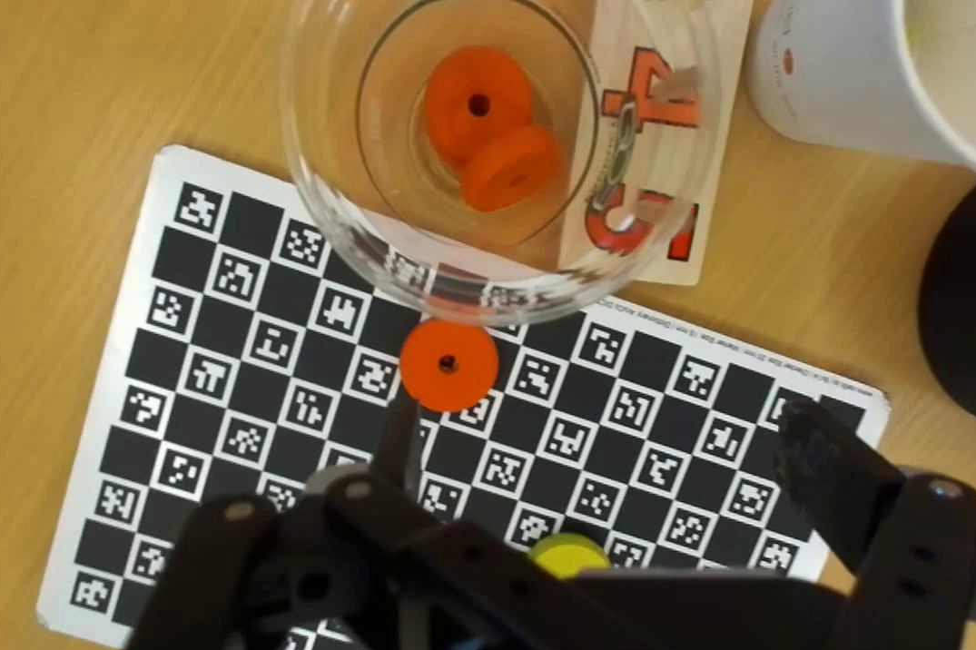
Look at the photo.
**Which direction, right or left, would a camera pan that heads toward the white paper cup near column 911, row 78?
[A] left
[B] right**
[B]

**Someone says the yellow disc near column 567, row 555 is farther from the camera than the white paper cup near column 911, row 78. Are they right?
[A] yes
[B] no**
[A]

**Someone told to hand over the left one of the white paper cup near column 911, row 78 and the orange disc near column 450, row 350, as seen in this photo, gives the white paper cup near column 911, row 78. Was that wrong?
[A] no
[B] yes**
[B]

